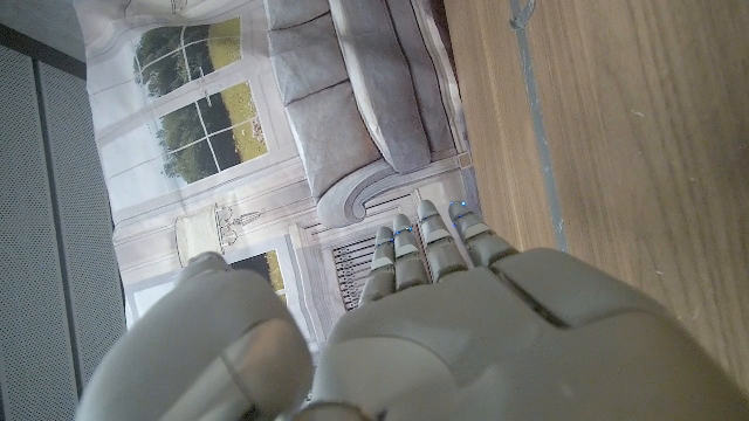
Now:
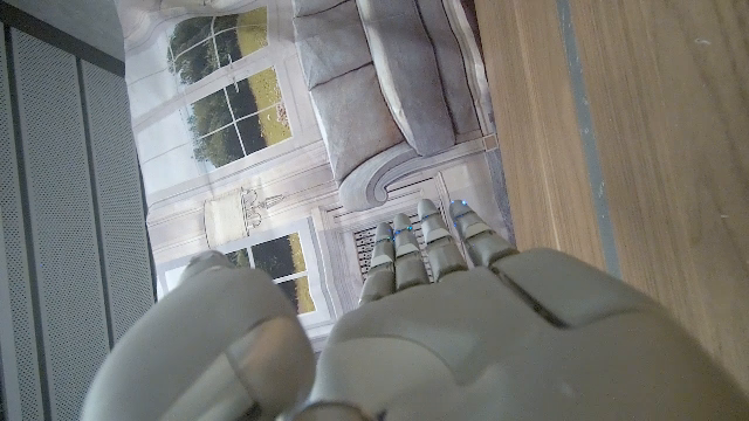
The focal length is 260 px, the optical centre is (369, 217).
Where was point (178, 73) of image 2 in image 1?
[145, 84]
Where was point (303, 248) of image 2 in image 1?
[281, 266]
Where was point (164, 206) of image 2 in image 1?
[132, 223]
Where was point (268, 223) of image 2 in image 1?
[244, 241]
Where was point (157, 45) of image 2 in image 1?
[122, 54]
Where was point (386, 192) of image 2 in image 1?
[365, 208]
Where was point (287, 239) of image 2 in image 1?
[264, 256]
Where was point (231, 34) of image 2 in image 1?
[202, 46]
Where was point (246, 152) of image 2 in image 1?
[220, 168]
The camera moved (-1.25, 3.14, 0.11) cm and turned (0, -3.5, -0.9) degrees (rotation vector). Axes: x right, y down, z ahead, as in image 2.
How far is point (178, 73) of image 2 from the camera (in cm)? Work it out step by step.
Same point in image 1: (145, 84)
Lens distortion: small, but non-square pixels can throw off triangulation
Depth by eye ≈ 63.3 cm
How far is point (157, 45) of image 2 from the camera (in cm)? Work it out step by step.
Same point in image 1: (122, 54)
Lens distortion: small, but non-square pixels can throw off triangulation
Depth by eye ≈ 66.0 cm
